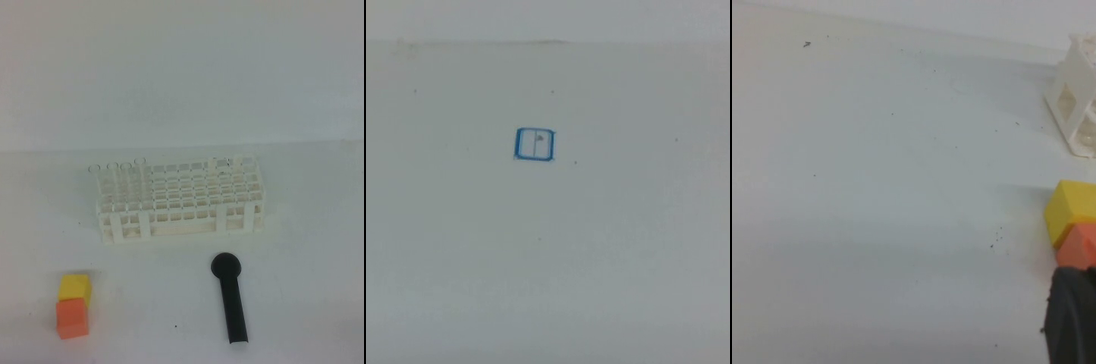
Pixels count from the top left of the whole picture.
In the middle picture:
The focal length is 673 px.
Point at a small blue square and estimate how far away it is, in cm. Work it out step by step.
Location: (535, 144)
Opposite edges: (516, 142), (553, 146)
Apparent span = √((553 − 516)² + (146 − 142)²) = 37 px
True span ≈ 2.0 cm
Depth = focal length × true span / apparent span = 673 × 2.0 / 37 = 36.4 cm
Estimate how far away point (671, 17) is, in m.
0.424
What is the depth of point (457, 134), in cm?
35.9
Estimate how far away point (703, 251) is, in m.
0.301
